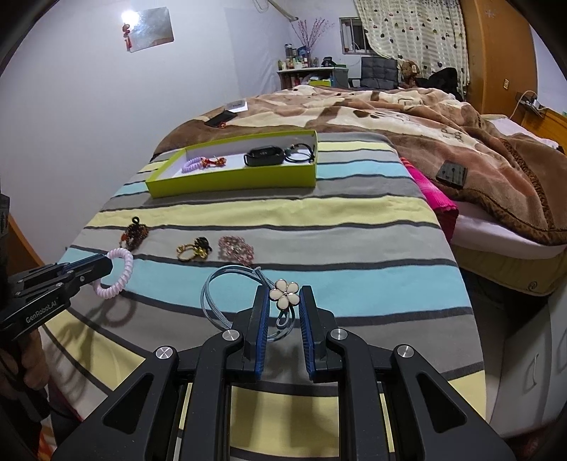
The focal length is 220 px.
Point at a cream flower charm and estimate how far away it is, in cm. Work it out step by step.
Pixel: (284, 293)
Edges: (284, 279), (284, 310)
Size in pixels = 310 - 279 = 31 px
Actual size ≈ 1.8 cm
Depth = focal length * actual size / size in pixels = 220 * 1.8 / 31 = 12.8 cm
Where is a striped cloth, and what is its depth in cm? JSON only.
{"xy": [363, 237], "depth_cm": 20.1}
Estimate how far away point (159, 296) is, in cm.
18.0
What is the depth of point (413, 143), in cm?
52.4
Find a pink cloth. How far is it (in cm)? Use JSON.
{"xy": [445, 210], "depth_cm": 34.7}
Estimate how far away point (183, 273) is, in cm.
19.9
